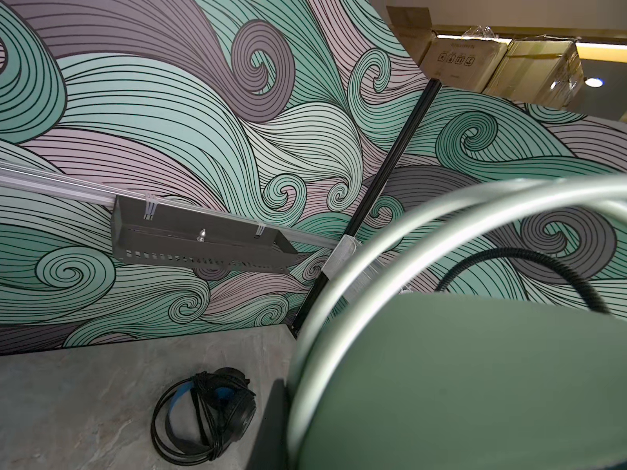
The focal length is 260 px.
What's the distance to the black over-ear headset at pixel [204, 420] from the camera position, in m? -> 0.596m
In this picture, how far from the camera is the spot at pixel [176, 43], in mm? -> 450mm
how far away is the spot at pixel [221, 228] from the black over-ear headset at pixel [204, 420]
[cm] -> 43.0cm
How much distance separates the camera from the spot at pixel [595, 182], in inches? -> 2.7in
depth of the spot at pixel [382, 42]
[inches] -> 27.7in
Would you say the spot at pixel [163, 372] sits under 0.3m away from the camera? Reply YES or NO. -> NO
